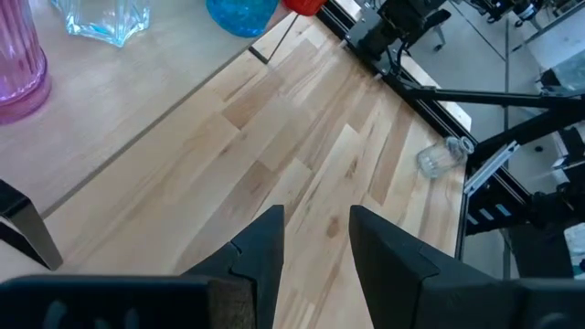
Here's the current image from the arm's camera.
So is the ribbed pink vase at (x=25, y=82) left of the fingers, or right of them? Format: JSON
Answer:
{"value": "left"}
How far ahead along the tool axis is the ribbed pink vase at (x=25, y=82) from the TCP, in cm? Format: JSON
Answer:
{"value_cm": 7.1}
